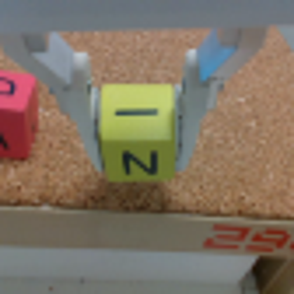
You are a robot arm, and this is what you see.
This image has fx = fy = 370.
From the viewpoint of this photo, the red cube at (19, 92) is 20.2 cm away.
